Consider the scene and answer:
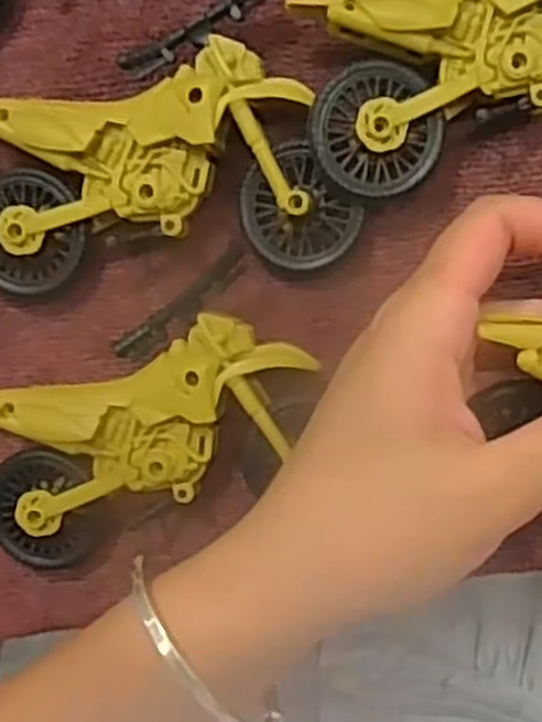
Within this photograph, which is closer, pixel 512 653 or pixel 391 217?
pixel 391 217

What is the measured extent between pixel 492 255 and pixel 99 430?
0.411ft

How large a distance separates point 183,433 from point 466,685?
0.157m

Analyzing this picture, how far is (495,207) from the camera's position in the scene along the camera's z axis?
0.732 feet

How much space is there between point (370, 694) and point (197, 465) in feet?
0.397

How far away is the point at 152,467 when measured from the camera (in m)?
0.260

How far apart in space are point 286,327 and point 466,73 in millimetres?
89

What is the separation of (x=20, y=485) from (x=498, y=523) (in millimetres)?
150

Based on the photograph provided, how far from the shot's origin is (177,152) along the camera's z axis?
0.260m

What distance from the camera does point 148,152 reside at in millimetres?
259

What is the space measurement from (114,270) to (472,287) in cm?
11.7

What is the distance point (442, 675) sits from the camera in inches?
12.85

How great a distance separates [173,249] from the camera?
0.909ft

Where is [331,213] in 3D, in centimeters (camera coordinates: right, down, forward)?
(1.8, -4.4, 26.5)

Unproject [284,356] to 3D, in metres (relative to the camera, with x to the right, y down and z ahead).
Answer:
(0.005, -0.001, 0.258)

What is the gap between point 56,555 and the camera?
276mm

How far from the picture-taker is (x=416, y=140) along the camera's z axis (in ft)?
0.822

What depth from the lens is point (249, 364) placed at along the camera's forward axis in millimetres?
254

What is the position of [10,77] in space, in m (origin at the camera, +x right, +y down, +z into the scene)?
(-0.078, -0.085, 0.280)
